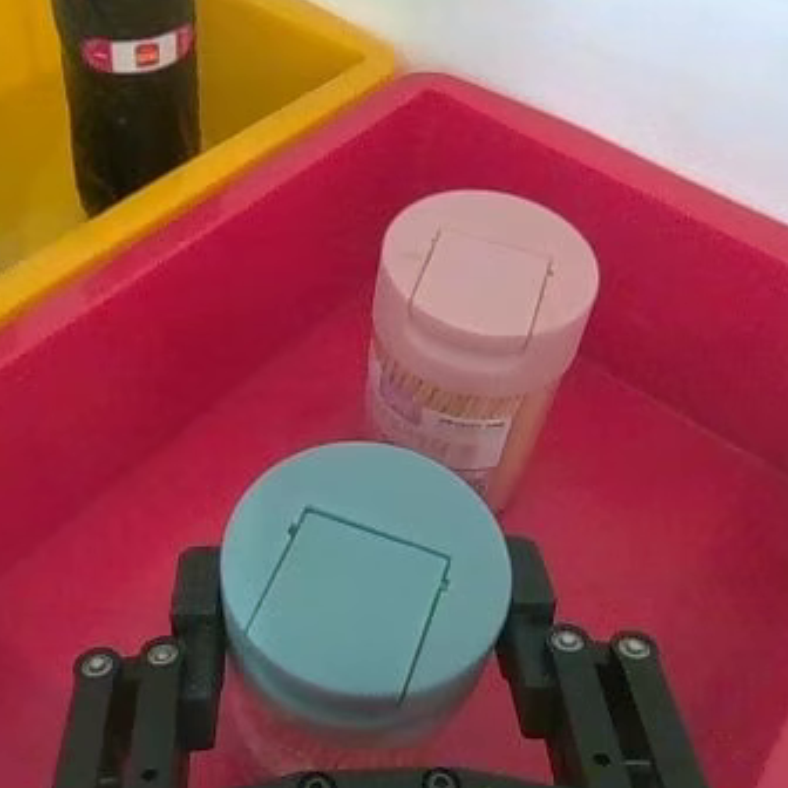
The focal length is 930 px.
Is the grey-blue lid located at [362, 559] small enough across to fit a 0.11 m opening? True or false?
True
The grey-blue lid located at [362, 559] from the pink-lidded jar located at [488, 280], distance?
0.079 m
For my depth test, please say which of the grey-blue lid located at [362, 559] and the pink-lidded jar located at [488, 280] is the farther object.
The pink-lidded jar
